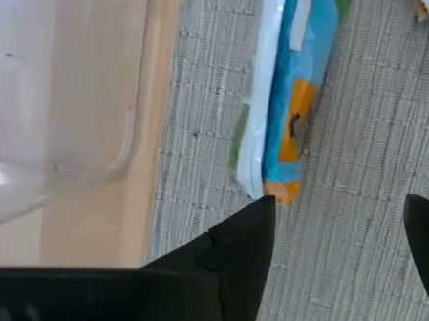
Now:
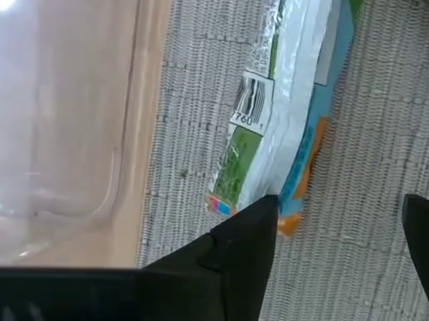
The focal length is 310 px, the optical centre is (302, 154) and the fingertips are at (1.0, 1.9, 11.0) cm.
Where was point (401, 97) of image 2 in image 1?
[389, 64]
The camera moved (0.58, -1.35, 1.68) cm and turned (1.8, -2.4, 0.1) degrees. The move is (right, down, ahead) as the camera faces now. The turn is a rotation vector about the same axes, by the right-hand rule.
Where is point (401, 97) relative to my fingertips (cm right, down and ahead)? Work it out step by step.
Same point in image 1: (389, 64)
Lens distortion: small
Without the rotation = (389, 64) rotated by (-1.8, 2.4, -0.1) degrees = (402, 73)
Shift in y = 73 − 97 = -24 px
Pixels from centre = 73 − 154 = -81 px
Depth = (focal length × move down − pixels from centre × move ahead) / shift = (310 × (-1.35) − (-81) × 1.68) / (-24) = (-418.5 − (-136.08)) / (-24) = -282.42 / (-24) = 11.8 cm
Right of the camera = (x − centre x) × depth / focal length = (401 − 302) × 11.8 / 310 = 3.8 cm
Down from the camera = (y − centre y) × depth / focal length = (97 − 154) × 11.8 / 310 = -2.2 cm
Offset = (right, down, depth) − fingertips = (3.8, -2.2, 11.8) − (1.0, 1.9, 11.0) = (2.8, -4.1, 0.8) cm
Between the fingers? no
